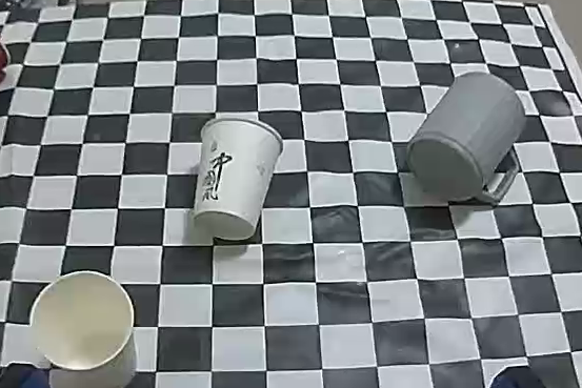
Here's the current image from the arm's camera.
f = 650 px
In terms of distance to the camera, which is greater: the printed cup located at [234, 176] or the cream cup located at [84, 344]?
The printed cup sits farther back.
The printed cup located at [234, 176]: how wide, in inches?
My estimate is 2.4 in.
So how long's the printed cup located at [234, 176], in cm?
Around 10.9 cm, longest side.
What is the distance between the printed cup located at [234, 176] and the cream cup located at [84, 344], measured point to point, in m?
Around 0.191 m, point to point.
